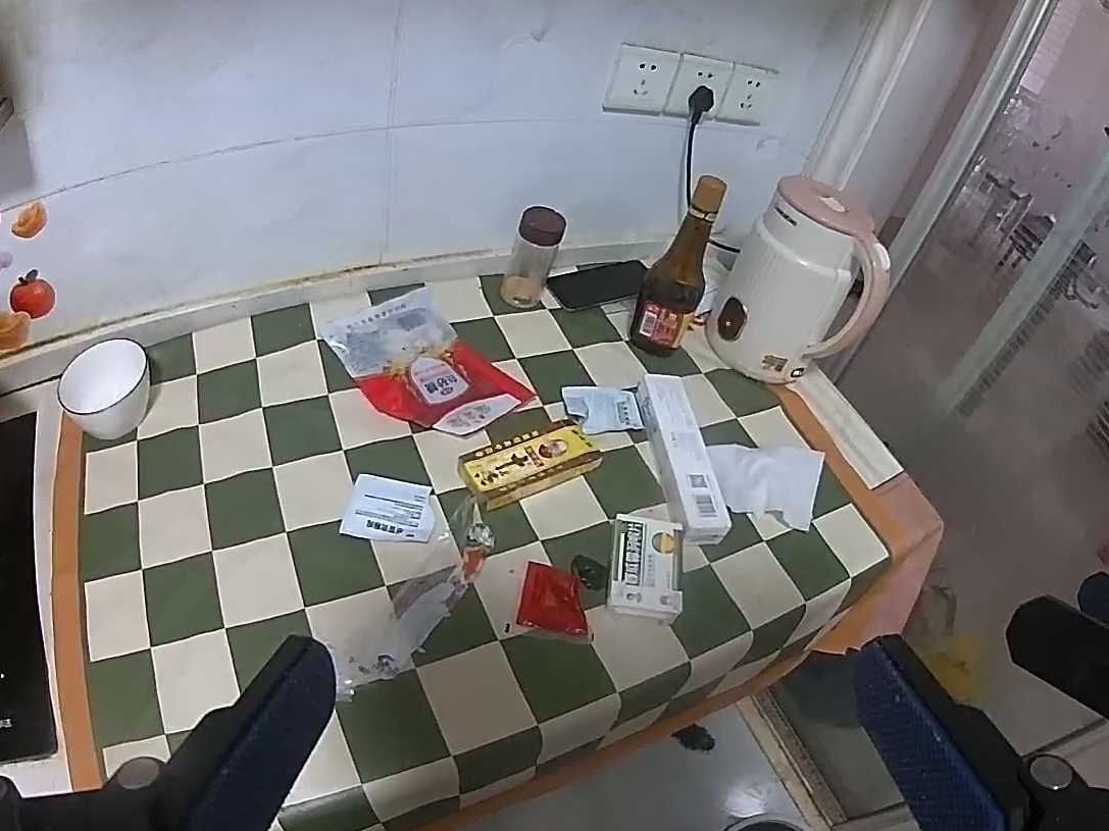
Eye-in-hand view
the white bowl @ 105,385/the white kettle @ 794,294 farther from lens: white kettle
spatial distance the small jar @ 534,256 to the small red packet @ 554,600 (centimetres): 40.7
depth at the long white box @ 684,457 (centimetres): 64.0
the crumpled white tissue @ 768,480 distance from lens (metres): 0.660
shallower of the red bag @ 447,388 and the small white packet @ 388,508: small white packet
